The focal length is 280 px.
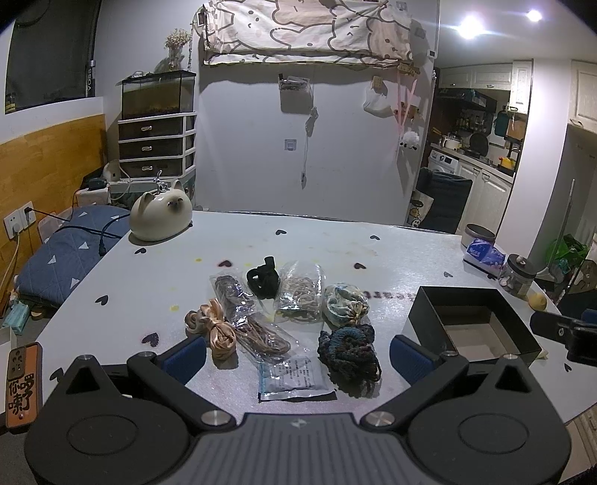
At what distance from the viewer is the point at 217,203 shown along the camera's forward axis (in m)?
1.384

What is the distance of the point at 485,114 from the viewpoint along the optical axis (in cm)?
226.4

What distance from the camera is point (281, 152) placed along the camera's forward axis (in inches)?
49.64

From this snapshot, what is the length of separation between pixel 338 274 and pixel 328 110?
3.096 feet

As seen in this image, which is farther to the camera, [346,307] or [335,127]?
[335,127]

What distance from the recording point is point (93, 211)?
2.804ft

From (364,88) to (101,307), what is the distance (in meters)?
1.306

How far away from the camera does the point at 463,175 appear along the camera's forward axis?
2305mm

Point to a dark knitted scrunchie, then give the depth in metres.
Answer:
[349, 349], 0.353 metres

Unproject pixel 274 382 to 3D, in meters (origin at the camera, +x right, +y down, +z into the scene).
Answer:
(-0.029, 0.144, 0.336)

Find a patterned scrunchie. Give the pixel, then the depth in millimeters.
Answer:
[344,300], 439 millimeters

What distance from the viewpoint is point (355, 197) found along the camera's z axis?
4.517 ft

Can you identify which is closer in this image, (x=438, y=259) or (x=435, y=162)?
(x=438, y=259)

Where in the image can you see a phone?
[22,384]

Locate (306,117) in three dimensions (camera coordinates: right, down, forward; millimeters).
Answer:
(44, -713, 1162)

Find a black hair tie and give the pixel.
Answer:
(263, 278)

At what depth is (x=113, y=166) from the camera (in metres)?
1.075

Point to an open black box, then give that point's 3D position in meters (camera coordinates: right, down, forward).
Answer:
[474, 322], at (0.350, 0.104, 0.465)

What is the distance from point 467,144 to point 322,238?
3.008 meters

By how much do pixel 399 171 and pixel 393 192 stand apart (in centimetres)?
11.9

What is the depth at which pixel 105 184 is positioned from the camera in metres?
1.017

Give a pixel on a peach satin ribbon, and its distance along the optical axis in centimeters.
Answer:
(212,328), 37.4 centimeters
